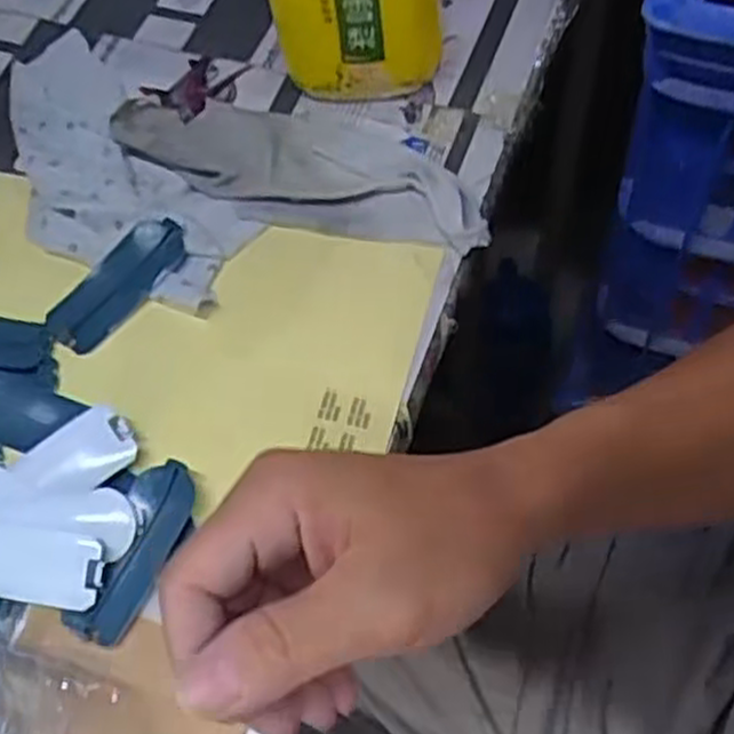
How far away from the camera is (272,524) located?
0.901 ft

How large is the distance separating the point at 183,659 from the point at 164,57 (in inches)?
16.75

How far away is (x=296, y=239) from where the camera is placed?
492 millimetres

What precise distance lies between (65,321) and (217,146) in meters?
0.13

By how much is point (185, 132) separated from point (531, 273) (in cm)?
58.2

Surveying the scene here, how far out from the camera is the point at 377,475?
0.29 metres

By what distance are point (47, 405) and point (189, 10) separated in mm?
296

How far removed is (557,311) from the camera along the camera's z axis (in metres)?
1.08

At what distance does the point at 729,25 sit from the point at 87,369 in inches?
13.80

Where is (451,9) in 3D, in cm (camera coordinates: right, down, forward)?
(5.4, -22.9, 58.3)

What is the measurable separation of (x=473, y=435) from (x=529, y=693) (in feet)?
2.07

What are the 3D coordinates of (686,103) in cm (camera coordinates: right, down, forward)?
(16.6, -13.7, 46.8)

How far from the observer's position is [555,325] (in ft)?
3.60

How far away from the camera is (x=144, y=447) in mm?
439

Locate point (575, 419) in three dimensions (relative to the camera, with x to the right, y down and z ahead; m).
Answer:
(0.079, 0.020, 0.337)

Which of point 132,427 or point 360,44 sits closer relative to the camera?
point 132,427

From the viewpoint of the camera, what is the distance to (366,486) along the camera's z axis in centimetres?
28.5

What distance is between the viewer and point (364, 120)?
1.755 feet

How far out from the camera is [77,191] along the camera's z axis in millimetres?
509

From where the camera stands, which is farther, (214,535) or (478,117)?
(478,117)

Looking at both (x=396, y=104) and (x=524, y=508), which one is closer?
(x=524, y=508)

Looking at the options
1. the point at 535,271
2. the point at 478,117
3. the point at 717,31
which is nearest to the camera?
the point at 717,31

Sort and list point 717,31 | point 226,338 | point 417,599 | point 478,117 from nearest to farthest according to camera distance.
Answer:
point 417,599 → point 717,31 → point 226,338 → point 478,117
